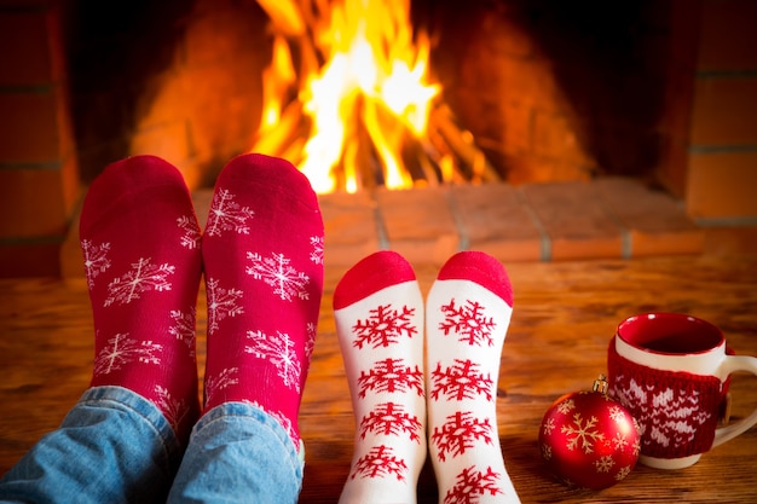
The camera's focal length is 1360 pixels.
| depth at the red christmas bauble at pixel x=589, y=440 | 1074 millimeters |
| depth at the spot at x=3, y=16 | 1544 millimeters |
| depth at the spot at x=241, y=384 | 1092 millimeters |
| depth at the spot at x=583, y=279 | 1560 millimeters |
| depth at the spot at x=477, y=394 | 1164 millimeters |
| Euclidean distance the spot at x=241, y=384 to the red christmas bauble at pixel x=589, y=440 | 280 millimeters |
